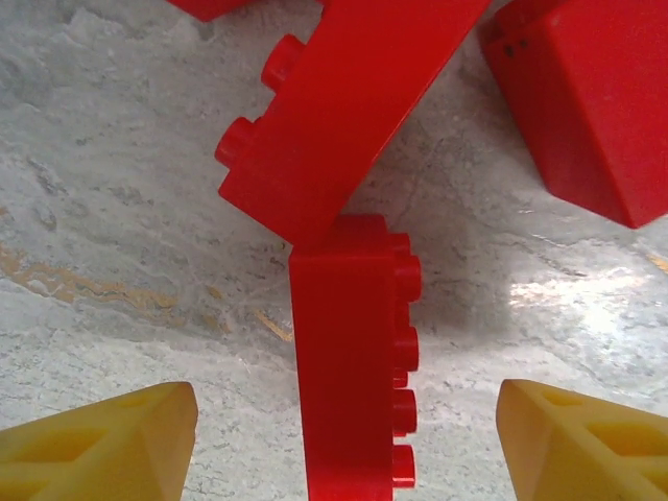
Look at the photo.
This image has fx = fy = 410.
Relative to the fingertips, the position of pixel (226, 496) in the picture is lower.
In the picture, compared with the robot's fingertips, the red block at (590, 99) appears higher.
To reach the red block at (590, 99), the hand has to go right.
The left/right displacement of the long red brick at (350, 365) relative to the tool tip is 1mm to the right.
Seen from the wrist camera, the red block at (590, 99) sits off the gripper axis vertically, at 66mm up.
